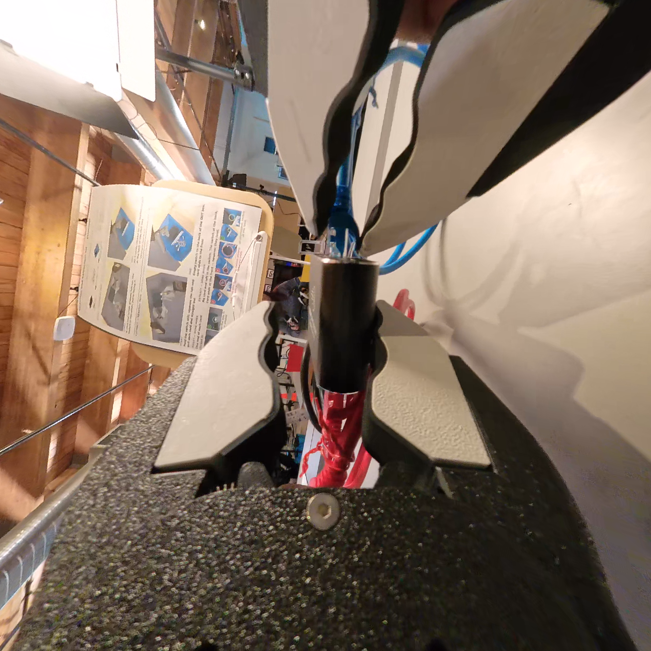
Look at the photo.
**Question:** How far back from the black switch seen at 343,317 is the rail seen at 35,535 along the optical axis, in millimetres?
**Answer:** 2241 mm.

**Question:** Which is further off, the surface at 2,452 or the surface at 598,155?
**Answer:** The surface at 2,452.

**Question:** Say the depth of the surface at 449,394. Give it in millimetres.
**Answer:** 78 mm.

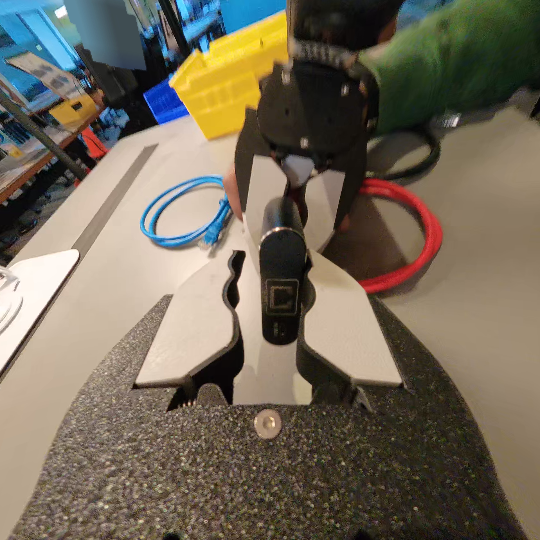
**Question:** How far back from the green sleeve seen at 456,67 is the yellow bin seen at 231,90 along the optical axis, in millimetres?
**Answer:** 171 mm.

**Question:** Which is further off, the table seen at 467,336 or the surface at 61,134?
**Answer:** The surface at 61,134.

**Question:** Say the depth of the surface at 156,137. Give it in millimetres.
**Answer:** 570 mm.

